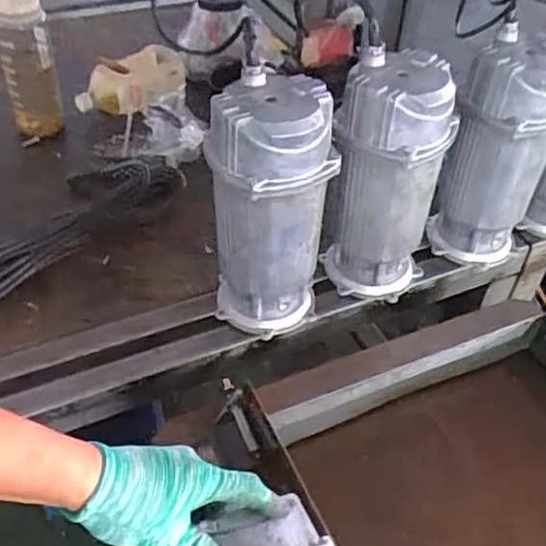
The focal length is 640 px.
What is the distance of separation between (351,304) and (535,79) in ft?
1.162

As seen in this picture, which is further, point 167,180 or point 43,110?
point 43,110

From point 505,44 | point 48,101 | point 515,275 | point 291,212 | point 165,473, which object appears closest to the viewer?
point 165,473

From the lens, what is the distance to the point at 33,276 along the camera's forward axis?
909mm

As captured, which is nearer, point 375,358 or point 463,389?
point 375,358

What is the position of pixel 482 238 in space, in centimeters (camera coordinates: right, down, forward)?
(29.8, -4.9, 91.0)

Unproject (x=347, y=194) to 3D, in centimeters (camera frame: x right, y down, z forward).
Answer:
(9.0, -9.5, 78.1)

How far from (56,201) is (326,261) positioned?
1.528 ft

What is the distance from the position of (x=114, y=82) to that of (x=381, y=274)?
2.137 ft

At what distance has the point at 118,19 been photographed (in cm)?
153.6

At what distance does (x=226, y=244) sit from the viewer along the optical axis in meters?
0.749

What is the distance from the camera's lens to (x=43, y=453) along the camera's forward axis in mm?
435

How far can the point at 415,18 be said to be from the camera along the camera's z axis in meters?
1.175

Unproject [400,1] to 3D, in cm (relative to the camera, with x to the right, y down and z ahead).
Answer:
(21.7, -46.3, 110.3)

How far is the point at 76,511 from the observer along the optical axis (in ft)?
1.465

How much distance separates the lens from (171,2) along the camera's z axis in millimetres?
1634

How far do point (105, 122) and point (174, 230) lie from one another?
0.324m

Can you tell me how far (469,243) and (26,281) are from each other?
636 mm

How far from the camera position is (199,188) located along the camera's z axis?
103.4 centimetres

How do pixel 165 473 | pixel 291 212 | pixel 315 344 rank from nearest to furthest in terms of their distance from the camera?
pixel 165 473, pixel 291 212, pixel 315 344

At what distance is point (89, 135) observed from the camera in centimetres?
118.5

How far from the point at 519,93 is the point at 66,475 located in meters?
0.643

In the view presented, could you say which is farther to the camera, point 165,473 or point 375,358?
point 375,358
